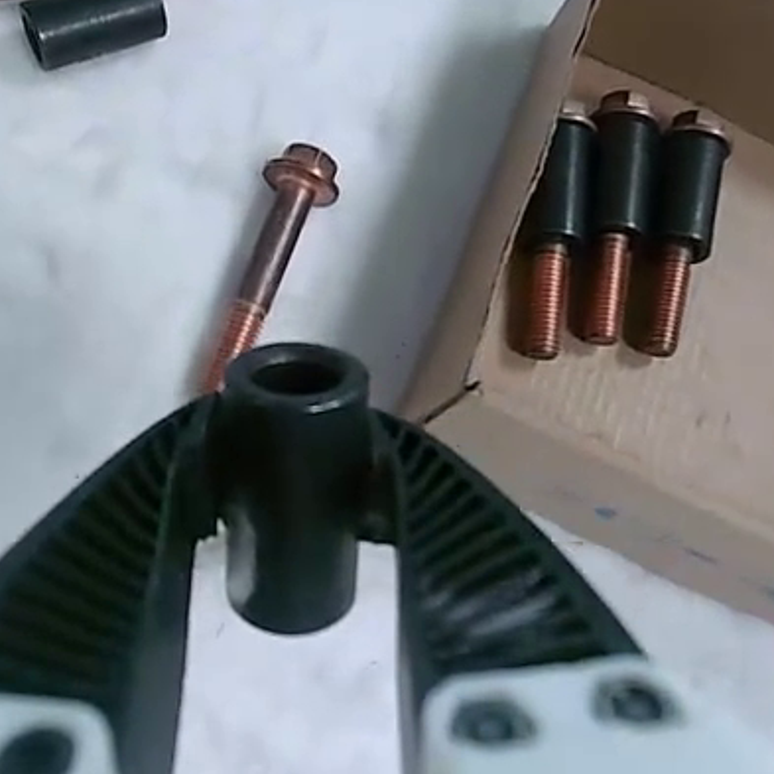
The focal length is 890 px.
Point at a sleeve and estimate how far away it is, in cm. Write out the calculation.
Position in the image: (294, 477)
Edge pixels: (279, 343), (312, 632)
Apparent span = √((312 - 279)² + (632 - 343)²) = 291 px
Real span ≈ 4.1 cm
Distance = focal length · real span / apparent span = 890 · 4.1 / 291 = 12.5 cm
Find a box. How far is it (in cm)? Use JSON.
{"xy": [725, 518], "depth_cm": 17.4}
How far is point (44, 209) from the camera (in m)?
0.217
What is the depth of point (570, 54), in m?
0.214
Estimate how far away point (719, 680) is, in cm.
20.8
